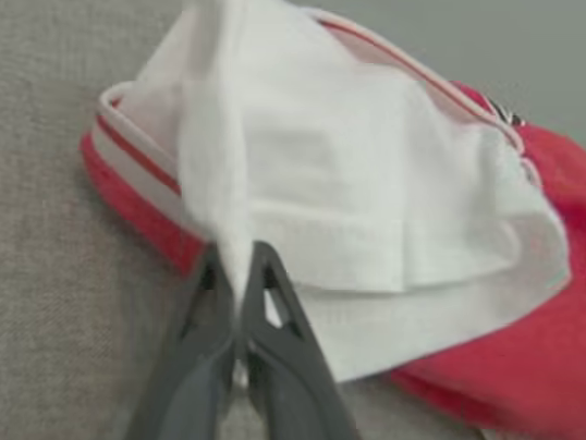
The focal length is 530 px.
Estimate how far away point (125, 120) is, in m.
0.129
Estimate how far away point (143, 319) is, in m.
0.137
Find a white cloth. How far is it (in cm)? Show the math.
Location: (341, 168)
Edges: (169, 33), (505, 324)
Size in the image = sqrt((505 - 169)^2 + (324 - 33)^2) = 444 px
Actual size: about 11.3 cm
Distance = focal length * actual size / size in the image = 530 * 11.3 / 444 = 13.5 cm
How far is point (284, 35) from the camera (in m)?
0.130
